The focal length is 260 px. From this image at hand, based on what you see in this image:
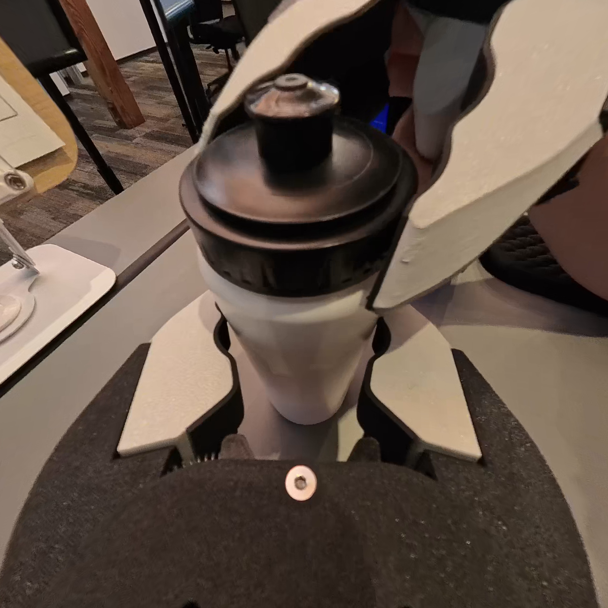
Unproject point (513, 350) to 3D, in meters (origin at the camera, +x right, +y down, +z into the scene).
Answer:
(0.209, 0.046, 0.255)

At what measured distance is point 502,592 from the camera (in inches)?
1.49

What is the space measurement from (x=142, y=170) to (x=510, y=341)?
2.424 metres

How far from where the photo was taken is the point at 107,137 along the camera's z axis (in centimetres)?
230.2

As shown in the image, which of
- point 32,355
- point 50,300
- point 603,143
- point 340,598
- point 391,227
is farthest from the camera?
point 50,300

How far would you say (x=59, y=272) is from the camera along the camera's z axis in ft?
1.086

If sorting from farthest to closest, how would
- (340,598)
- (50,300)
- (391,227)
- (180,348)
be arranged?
1. (50,300)
2. (180,348)
3. (391,227)
4. (340,598)

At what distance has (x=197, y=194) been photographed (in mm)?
64

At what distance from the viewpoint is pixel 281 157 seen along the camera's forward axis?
61mm

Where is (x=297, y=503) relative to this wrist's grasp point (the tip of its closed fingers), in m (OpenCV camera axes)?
(0.000, 0.044, -0.098)

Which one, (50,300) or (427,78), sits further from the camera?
(50,300)

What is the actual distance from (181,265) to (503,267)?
1.302 feet

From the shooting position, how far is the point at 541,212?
8.89 inches

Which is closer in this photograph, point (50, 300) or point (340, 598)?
point (340, 598)

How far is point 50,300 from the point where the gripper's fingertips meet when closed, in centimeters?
34.0

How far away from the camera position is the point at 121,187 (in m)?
0.791

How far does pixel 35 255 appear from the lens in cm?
35.2

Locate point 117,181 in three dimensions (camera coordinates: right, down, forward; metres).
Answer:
(-0.567, -0.372, 0.777)

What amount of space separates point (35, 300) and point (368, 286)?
40.9cm

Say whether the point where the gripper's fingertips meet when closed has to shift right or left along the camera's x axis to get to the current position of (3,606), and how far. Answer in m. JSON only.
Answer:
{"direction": "left", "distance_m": 0.044}

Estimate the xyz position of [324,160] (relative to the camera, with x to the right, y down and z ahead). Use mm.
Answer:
(5, -36, 64)

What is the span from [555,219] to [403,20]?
0.221 m

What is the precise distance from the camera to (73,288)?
1.031ft

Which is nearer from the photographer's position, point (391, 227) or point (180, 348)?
point (391, 227)

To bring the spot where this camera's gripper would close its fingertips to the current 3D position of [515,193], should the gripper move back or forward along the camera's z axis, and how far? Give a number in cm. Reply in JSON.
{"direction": "back", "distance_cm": 9.2}

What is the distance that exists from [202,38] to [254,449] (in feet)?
10.786

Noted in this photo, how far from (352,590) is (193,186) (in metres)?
0.087
